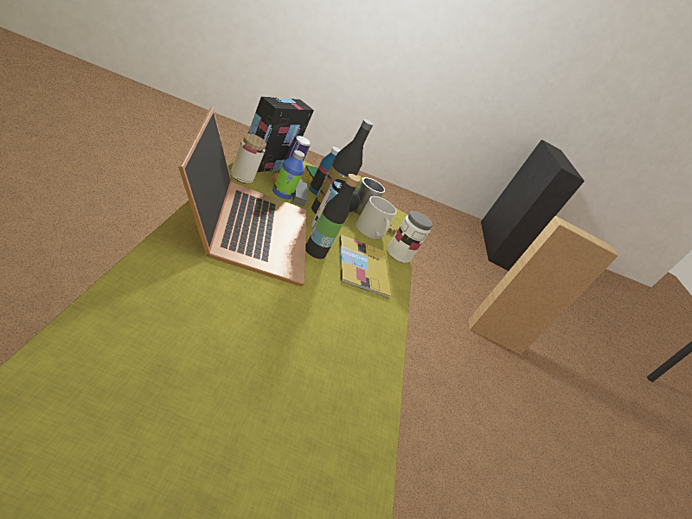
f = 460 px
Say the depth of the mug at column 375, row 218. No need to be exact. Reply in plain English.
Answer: Along the camera's viewing axis, the mug at column 375, row 218 is 136 cm out.
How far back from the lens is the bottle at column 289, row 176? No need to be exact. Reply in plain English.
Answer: In this image, the depth of the bottle at column 289, row 176 is roughly 130 cm.
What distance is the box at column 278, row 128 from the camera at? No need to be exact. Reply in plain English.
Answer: The box at column 278, row 128 appears at a camera distance of 133 cm.
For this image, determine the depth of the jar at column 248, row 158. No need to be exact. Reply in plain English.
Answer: The depth of the jar at column 248, row 158 is 126 cm.
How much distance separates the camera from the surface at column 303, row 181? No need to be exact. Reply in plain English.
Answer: In this image, the depth of the surface at column 303, row 181 is roughly 148 cm.
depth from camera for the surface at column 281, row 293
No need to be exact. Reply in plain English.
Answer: The distance from the camera to the surface at column 281, row 293 comes out to 102 cm.
